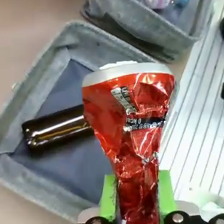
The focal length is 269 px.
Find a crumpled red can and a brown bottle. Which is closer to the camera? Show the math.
Crumpled red can: at (131, 117), depth ~ 13.0 cm
Brown bottle: at (56, 127), depth ~ 39.1 cm
Depths: 13.0 < 39.1
Closer to the camera: crumpled red can
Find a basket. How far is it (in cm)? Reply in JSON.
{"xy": [19, 125], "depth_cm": 41.3}
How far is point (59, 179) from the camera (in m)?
0.413
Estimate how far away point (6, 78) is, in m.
0.436
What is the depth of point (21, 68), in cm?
44.8
